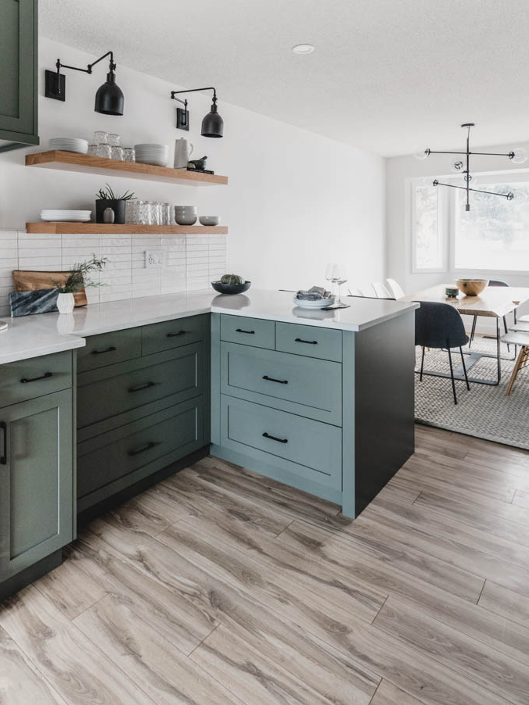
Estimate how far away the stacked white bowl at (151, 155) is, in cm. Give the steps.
Edge pixels: (134, 153), (168, 156)
Real size ≈ 20.1 cm
Apparent size = √((168 − 134)² + (156 − 153)²) = 34 px
Focal length ≈ 490 px
Depth = focal length × real size / apparent size = 490 × 20.1 / 34 = 289.7 cm
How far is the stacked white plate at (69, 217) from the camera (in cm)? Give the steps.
Edge pixels: (40, 215), (91, 216)
Real size ≈ 26.5 cm
Apparent size = √((91 − 40)² + (216 − 215)²) = 51 px
Depth = focal length × real size / apparent size = 490 × 26.5 / 51 = 254.6 cm
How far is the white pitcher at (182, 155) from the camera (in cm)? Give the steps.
Edge pixels: (184, 138), (182, 169)
Real size ≈ 20.3 cm
Apparent size = √((184 − 182)² + (169 − 138)²) = 31 px
Depth = focal length × real size / apparent size = 490 × 20.3 / 31 = 320.9 cm
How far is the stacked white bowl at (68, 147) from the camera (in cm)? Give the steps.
Edge pixels: (48, 142), (88, 147)
Real size ≈ 20.5 cm
Apparent size = √((88 − 48)² + (147 − 142)²) = 40 px
Depth = focal length × real size / apparent size = 490 × 20.5 / 40 = 251.1 cm
